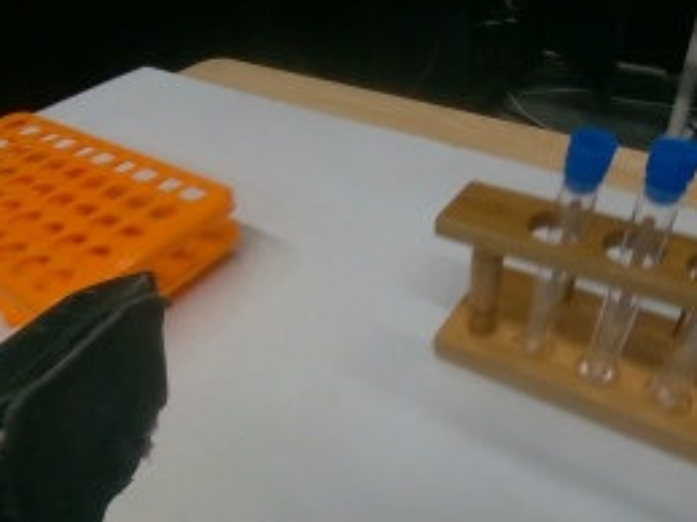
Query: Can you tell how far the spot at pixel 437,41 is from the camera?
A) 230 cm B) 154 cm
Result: B
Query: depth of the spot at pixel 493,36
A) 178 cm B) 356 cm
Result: A
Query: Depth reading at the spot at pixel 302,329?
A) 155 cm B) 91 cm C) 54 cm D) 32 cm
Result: D
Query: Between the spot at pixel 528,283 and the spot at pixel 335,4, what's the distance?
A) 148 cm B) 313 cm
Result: A
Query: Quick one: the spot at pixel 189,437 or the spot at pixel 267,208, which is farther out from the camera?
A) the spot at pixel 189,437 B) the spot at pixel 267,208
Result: B
